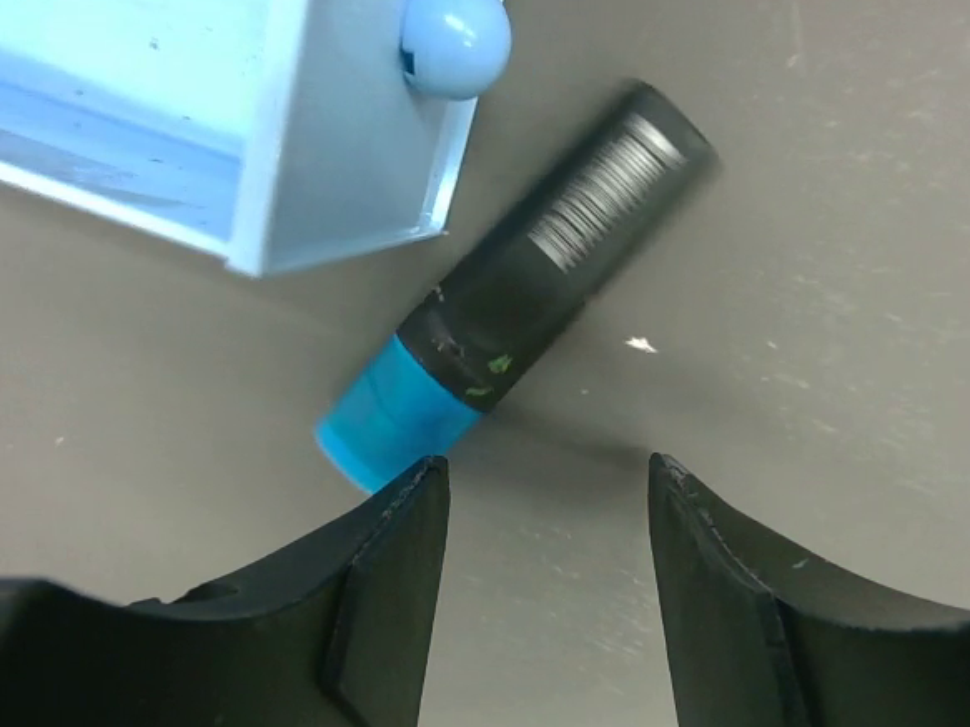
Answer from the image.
In this wrist-cam shot, is the outer light blue bin at x=316, y=125 on the left or the right side of the fingers?
left
